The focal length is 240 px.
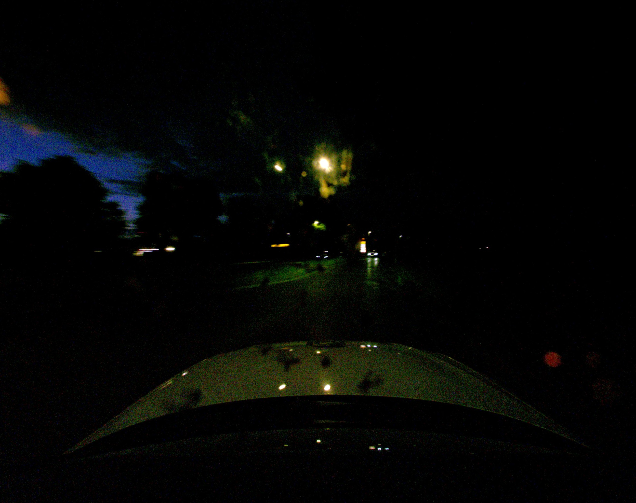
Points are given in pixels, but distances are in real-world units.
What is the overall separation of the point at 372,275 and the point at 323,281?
414 cm

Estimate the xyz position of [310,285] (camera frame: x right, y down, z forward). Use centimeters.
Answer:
(-50, 145, 988)

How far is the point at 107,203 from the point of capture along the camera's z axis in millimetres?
26029

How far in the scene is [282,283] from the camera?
1041 cm

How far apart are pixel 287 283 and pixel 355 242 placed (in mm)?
61284

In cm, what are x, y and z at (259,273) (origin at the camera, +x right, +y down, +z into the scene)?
(-293, 106, 1109)

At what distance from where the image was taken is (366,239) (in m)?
76.6

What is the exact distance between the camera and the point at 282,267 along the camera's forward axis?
1334 cm

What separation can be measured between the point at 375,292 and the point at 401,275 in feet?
7.92

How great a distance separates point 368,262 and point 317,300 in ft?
66.9

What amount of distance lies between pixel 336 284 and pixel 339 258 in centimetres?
1583

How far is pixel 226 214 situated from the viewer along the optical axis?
41.0 m

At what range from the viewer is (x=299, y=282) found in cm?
1076

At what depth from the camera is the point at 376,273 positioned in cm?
1547

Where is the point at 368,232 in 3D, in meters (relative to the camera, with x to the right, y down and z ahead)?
(14.90, -5.52, 77.50)

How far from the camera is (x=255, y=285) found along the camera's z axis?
9648 millimetres

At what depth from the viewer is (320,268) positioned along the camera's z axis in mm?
18051
